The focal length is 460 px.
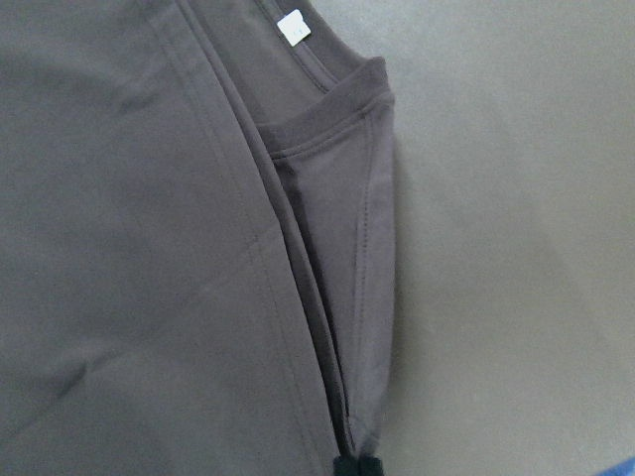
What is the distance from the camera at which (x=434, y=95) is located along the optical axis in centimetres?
23.6

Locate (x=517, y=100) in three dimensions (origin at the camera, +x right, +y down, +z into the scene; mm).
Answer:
(99, -68, 229)

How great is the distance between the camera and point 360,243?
0.734 ft

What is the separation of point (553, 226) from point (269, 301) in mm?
145

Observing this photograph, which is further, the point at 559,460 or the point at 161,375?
the point at 161,375

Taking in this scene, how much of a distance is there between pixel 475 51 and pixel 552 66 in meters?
0.038

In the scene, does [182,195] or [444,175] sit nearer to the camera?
[444,175]

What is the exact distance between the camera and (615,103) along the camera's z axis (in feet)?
0.724

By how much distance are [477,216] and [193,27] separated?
194 mm

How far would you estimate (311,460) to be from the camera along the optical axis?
213 mm

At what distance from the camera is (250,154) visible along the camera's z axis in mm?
248

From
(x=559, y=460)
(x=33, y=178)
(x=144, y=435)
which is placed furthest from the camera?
(x=33, y=178)

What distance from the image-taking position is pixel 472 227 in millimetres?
228

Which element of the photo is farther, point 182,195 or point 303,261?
point 182,195

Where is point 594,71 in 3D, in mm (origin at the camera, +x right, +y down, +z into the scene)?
(135, -81, 224)

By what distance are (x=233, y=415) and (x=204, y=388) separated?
0.069ft

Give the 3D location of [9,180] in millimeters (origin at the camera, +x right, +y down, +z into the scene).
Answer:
(-190, -34, 281)

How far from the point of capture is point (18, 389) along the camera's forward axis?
0.844 ft

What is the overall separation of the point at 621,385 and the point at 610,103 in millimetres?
133

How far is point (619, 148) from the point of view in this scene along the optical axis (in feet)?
0.718

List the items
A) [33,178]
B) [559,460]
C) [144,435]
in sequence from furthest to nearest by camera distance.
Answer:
[33,178], [144,435], [559,460]

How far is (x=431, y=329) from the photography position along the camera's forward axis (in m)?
0.228

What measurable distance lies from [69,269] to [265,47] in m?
0.171
